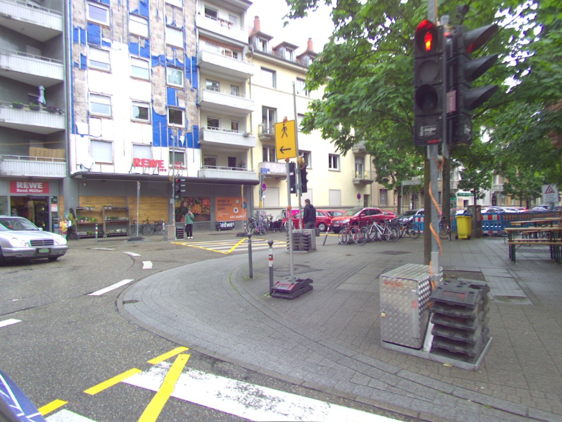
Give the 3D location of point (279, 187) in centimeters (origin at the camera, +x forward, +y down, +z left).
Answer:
(3016, -192, 14)

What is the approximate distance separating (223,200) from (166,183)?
5.32 metres

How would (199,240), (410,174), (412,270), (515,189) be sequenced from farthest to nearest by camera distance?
(515,189), (410,174), (199,240), (412,270)

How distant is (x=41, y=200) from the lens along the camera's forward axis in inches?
967

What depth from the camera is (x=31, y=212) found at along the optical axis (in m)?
22.5

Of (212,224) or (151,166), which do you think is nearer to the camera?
(151,166)

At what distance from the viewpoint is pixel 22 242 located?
10.6 m

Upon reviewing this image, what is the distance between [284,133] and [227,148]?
71.1ft

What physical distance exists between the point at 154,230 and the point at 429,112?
21.1 metres

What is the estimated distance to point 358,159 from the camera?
37279 mm

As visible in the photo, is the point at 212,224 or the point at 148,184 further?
the point at 212,224

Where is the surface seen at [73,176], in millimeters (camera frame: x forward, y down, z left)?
(19287, -1837, 11375)

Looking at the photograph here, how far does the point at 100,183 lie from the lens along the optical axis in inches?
840

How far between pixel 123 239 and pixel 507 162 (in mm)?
35400

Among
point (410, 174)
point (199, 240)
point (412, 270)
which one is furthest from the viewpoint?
point (410, 174)

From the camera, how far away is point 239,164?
29084 mm

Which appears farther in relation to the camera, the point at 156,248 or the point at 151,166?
the point at 151,166

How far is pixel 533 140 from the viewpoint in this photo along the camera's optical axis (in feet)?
116

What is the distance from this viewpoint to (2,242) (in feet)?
33.8

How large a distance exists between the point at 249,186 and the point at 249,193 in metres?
1.90

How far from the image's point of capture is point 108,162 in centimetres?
2183

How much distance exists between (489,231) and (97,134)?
22.2 metres

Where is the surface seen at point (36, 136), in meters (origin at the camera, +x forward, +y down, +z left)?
(21.15, -4.31, 14.71)
